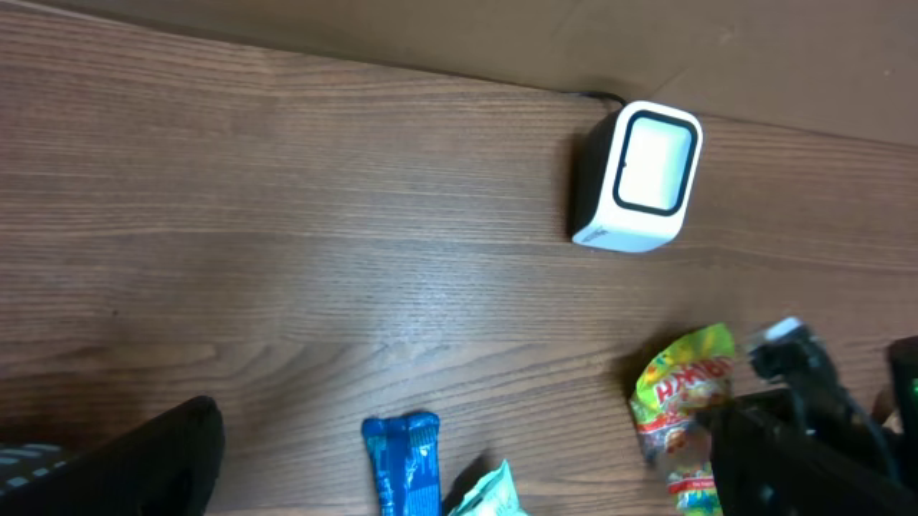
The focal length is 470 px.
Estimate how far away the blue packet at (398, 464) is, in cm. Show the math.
Actual span ≈ 5.0 cm
Edges: (374, 465), (438, 464)
Apparent span = √((438 − 374)² + (465 − 464)²) = 64 px
Depth = focal length × actual span ÷ apparent span = 470 × 5.0 ÷ 64 = 36.7 cm
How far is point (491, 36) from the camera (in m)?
0.40
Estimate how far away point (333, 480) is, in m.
0.37
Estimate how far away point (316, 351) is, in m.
0.38
